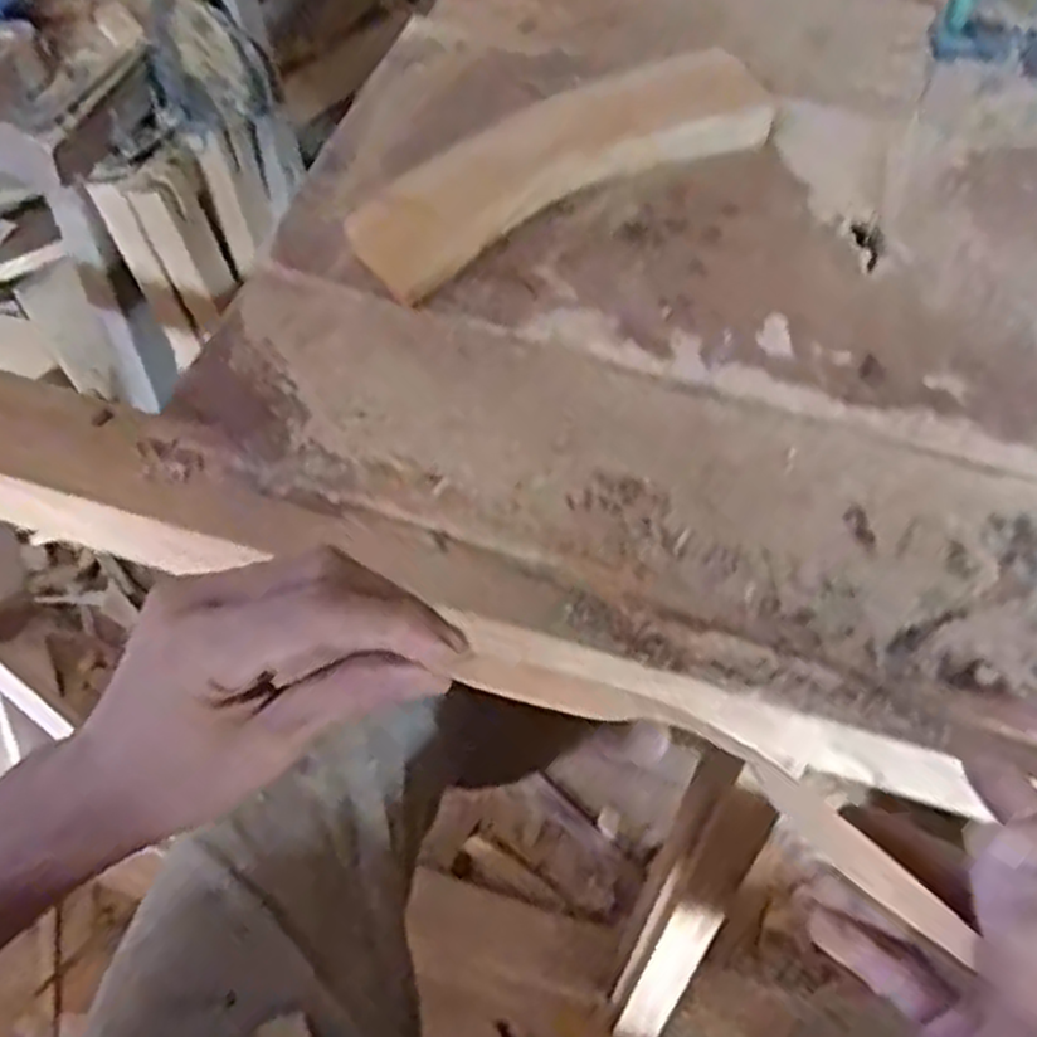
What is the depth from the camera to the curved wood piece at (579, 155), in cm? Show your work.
Edge pixels: (356, 256), (754, 76)
True size across the line of sight ≈ 24.6 cm
Apparent size = √((754 - 356)² + (256 - 76)²) = 437 px
Focal length ≈ 970 px
Distance from the camera = focal length × true size / apparent size = 970 × 24.6 / 437 = 54.6 cm
